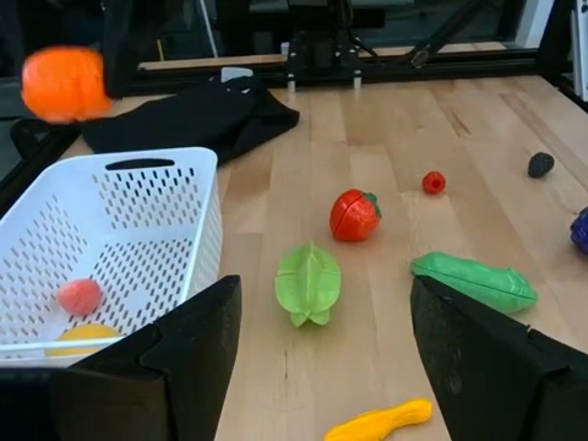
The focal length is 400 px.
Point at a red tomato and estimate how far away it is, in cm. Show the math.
Pixel: (355, 214)
Endpoints: (355, 190), (355, 240)
Apparent size = 240 - 190 = 50 px
Actual size ~ 4.5 cm
Depth = focal length * actual size / apparent size = 400 * 4.5 / 50 = 36.0 cm
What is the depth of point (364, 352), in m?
0.279
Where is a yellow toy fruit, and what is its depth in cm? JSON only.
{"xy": [385, 422], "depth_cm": 23.2}
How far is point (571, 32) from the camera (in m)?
0.580
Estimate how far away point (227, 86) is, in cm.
60.9
